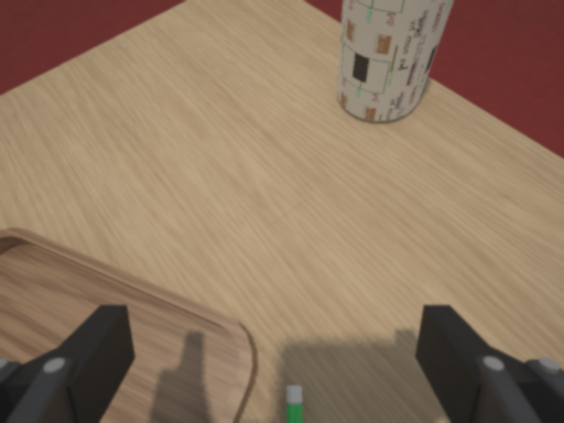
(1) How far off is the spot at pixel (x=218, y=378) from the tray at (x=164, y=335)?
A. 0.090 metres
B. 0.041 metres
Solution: B
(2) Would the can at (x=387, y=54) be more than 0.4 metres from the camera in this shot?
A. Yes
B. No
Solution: B
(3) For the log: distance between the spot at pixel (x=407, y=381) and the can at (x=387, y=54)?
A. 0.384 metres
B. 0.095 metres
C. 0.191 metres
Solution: C
